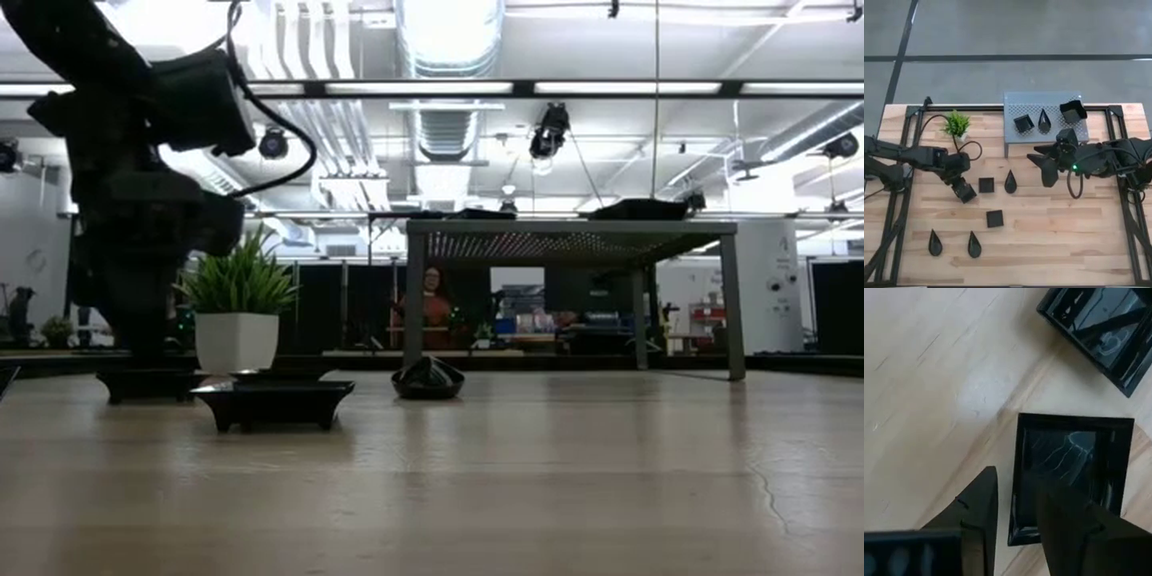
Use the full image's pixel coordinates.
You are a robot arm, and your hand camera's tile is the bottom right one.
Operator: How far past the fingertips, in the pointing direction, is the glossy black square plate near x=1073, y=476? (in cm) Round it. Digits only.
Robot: 2
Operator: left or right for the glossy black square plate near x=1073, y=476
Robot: right
